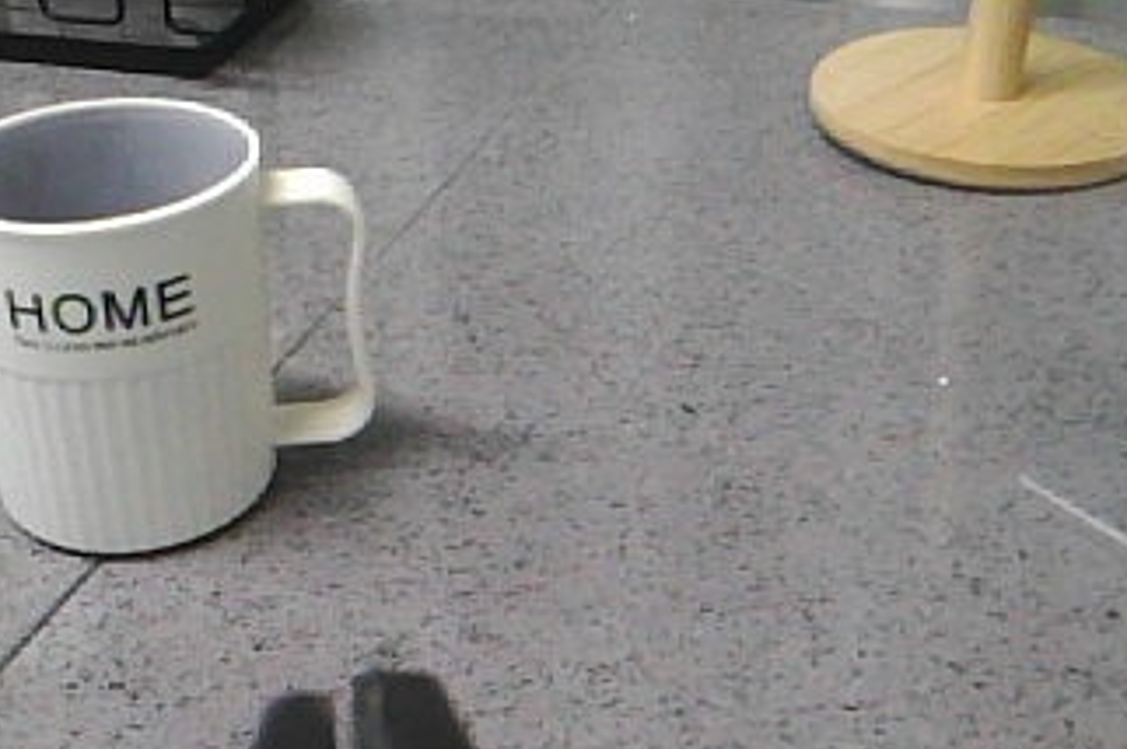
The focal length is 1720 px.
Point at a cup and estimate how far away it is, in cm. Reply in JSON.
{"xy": [138, 274], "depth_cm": 40.2}
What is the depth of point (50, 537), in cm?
44.8
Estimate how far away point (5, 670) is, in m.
0.411
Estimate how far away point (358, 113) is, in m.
0.696
